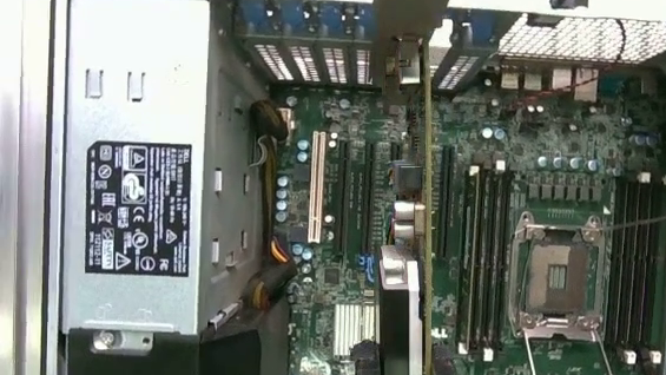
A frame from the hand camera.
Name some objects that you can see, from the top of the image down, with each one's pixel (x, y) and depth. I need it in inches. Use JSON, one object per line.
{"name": "black cable", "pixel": [268, 169], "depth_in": 13.9}
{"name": "metal cpu socket", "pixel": [558, 274], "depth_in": 14.9}

